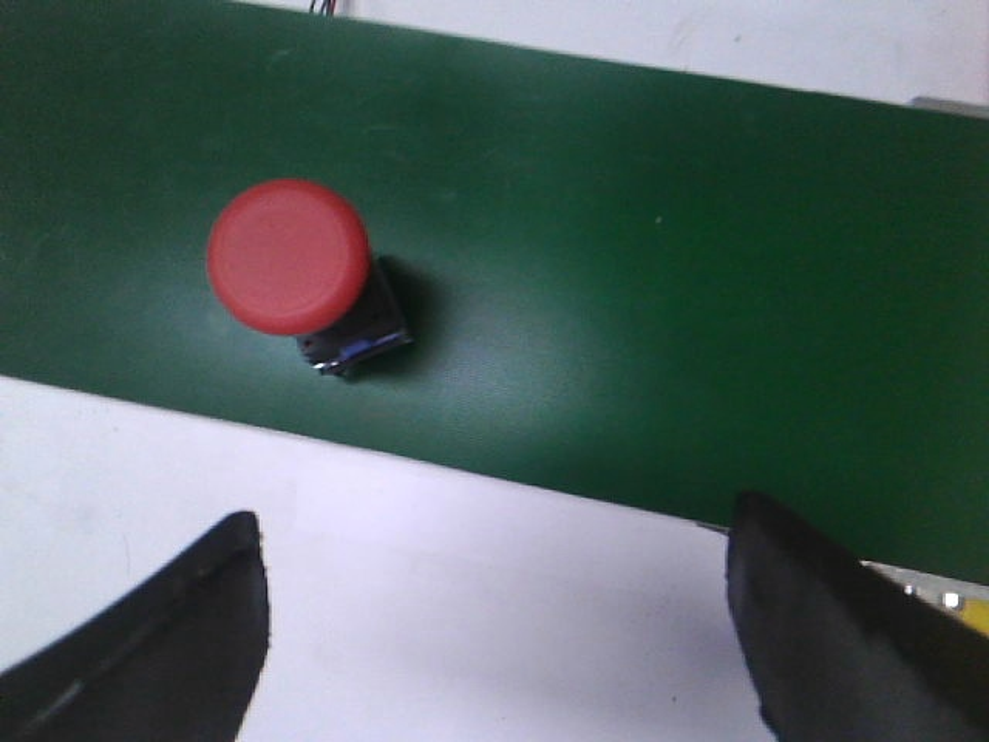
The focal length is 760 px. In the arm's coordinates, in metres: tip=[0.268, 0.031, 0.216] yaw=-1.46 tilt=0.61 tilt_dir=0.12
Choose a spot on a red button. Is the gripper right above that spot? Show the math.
Red button: at (286, 254)
Spot straight below the gripper: (513, 554)
Gap right in the picture ≈ -0.051 m
Gap up in the picture ≈ 0.071 m
Picture right, in the arm's axes = (cos(yaw), sin(yaw)) = (cos(-1.46), sin(-1.46)) = (0.111, -0.994)
Picture up, in the arm's axes = (-sin(yaw), cos(yaw)) = (0.994, 0.111)
Move = gap right * picture right + gap up * picture up = -0.051 * (0.111, -0.994) + 0.071 * (0.994, 0.111) = (0.065, 0.059) m
Target = tip + move = (0.268, 0.031) + (0.065, 0.059) = (0.333, 0.090) m
Distance to move = sqrt(0.065^2 + 0.059^2) = 0.088 m
Lined up (within 0.02 m)? 0.088 >= 0.02, so no
